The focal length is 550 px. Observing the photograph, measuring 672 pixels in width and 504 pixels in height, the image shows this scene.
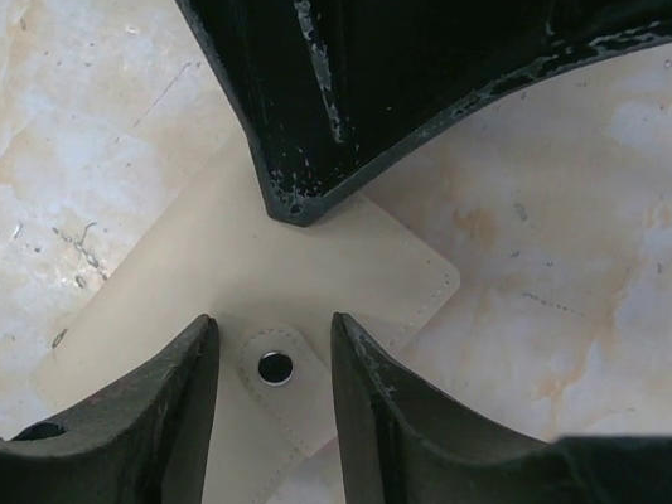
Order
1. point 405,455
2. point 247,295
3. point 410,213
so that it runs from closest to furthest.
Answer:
point 405,455 < point 247,295 < point 410,213

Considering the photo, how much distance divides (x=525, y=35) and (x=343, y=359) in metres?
0.072

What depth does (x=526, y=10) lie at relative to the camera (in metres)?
0.077

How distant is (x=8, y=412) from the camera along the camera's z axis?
168 mm

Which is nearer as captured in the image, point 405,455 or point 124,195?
point 405,455

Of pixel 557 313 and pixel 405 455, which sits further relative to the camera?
pixel 557 313

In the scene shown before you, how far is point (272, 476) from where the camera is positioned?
0.503ft

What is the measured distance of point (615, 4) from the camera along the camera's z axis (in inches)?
2.69

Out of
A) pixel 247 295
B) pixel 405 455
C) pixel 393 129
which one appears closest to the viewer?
pixel 405 455

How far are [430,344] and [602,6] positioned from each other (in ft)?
0.407

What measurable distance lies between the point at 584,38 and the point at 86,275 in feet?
0.479

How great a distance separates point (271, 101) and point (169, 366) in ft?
0.186

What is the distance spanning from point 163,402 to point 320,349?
0.069 metres

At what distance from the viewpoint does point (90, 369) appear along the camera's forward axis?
0.157 meters

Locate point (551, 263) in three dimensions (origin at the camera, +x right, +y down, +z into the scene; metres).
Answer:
(0.067, 0.004, 0.177)

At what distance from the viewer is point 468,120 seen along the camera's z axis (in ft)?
0.543

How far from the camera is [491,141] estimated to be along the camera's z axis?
0.549ft

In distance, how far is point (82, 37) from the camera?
0.150m

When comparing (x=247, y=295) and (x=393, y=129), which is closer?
(x=393, y=129)

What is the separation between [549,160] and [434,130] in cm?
8.8

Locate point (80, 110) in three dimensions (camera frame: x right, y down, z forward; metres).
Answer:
(-0.075, -0.042, 0.153)

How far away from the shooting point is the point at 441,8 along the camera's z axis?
84mm

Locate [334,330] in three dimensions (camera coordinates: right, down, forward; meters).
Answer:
(-0.001, 0.020, 0.138)
